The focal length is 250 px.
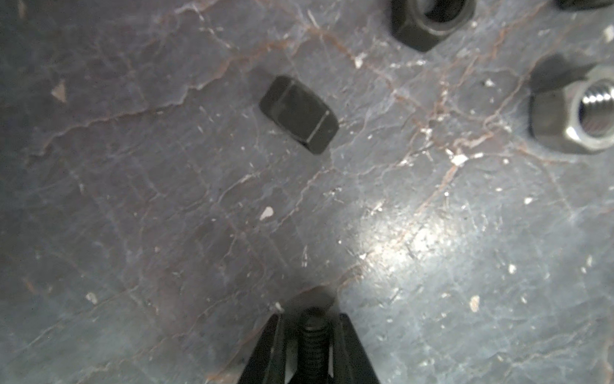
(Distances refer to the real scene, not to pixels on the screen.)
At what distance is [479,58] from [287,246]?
9.1cm

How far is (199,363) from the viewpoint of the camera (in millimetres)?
99

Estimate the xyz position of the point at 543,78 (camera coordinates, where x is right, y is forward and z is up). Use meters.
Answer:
(0.083, 0.087, 0.037)

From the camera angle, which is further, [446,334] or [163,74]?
[446,334]

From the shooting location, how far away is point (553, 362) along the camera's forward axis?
10.7cm

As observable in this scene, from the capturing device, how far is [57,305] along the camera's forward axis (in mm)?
93

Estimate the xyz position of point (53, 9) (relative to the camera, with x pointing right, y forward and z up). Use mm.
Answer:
(-78, 77, 53)

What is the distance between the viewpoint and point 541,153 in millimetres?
91

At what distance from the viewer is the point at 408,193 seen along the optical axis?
9.1cm

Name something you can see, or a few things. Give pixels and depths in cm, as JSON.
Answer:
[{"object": "black threaded screw", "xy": [312, 343], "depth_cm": 8.7}]

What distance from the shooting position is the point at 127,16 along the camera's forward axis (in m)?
0.08

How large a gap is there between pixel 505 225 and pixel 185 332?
0.13 meters

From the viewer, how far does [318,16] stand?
0.08 meters

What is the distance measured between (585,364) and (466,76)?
12.6 centimetres

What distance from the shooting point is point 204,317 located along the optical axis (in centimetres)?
9.6

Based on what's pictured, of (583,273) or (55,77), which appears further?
(583,273)

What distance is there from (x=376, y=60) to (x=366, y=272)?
2.79 inches
